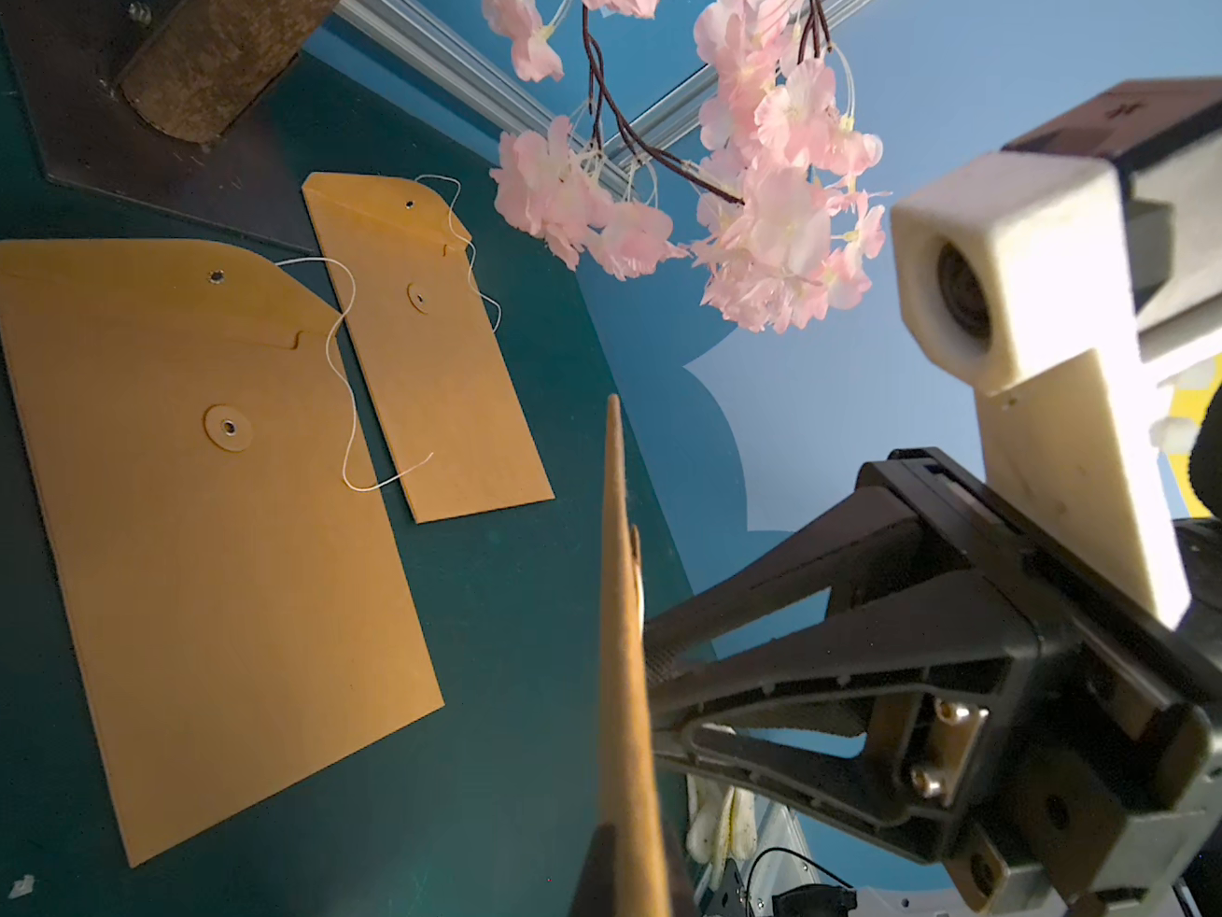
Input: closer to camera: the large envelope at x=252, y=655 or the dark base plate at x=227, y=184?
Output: The large envelope.
